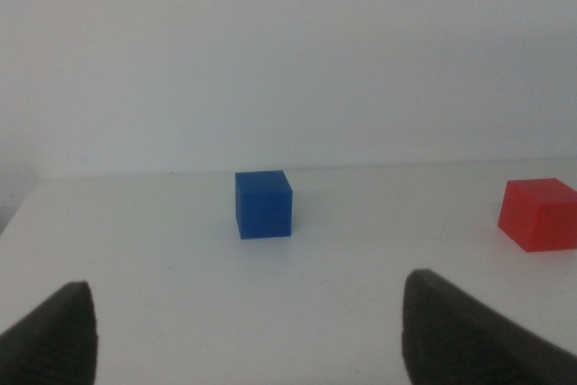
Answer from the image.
**Question:** How much lateral travel brings the tool tip in line with the red cube @ (544, 215)?
**Answer:** 27.0 cm right

**Question:** Determine if the end effector, advanced 20 cm along its pointing direction, would still be short of the red cube @ (544, 215). Return a boolean.
**Answer:** true

**Question:** What's the lateral misalignment of the blue cube @ (263, 204) relative to the jaws?
**Answer:** 2.2 cm right

**Question:** How far ahead, along the approach direction, is the blue cube @ (263, 204) from the gripper fingers?
**Answer:** about 34.6 cm

